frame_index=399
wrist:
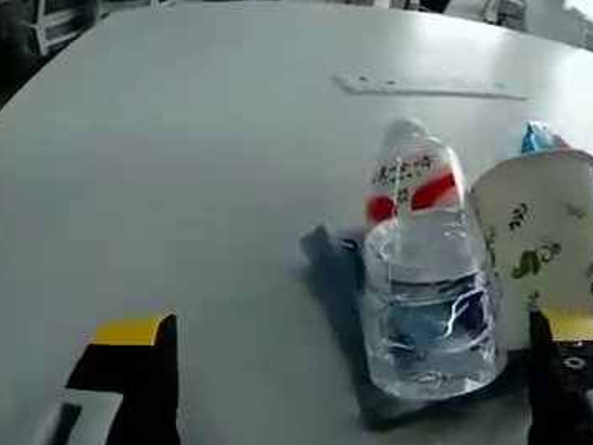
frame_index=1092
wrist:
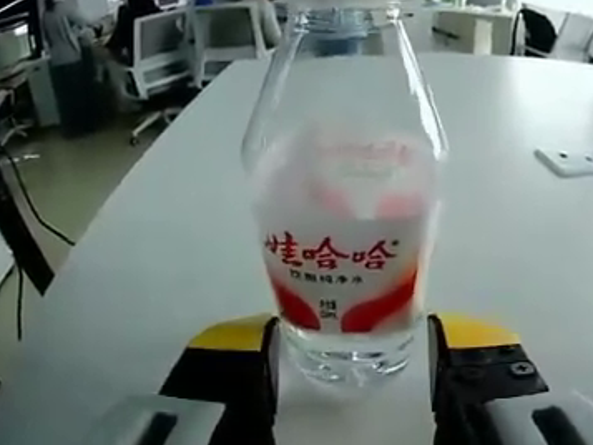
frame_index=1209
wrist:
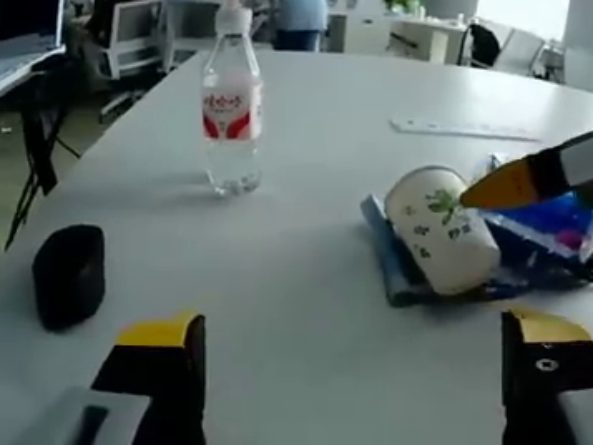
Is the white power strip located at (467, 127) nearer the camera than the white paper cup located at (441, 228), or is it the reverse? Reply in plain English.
Closer: the white paper cup
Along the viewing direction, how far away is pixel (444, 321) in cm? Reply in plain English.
Approximately 22.9 centimetres.
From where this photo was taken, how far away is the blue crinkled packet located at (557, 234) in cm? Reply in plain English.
Roughly 23.3 centimetres from the viewpoint.
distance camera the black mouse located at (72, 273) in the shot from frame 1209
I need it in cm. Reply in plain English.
21.4 centimetres, roughly.
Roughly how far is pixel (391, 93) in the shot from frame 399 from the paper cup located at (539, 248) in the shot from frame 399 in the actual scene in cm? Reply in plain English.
Roughly 30.0 centimetres.
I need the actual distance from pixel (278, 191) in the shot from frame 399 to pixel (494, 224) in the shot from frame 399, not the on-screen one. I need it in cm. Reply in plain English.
14.3 centimetres
